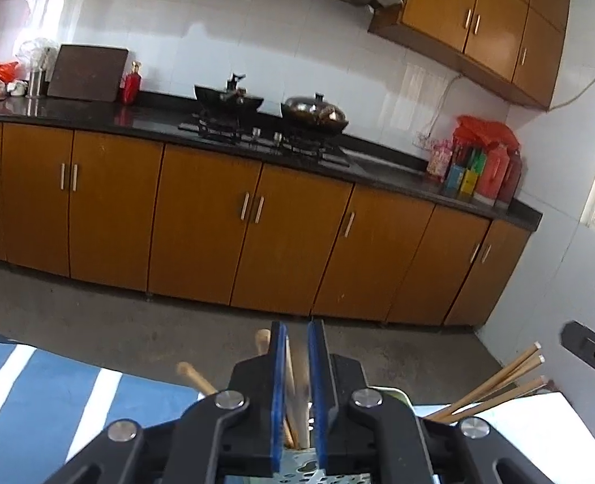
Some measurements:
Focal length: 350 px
how far away is the spot at (266,118) from the spot at (545,97)
In m, please.
Answer: 1.60
how far away is the spot at (255,39) from the spot at (204,356)
In m, please.
Answer: 1.48
how far away is the spot at (175,243) from the spot at (290,314)
In m, please.
Answer: 0.63
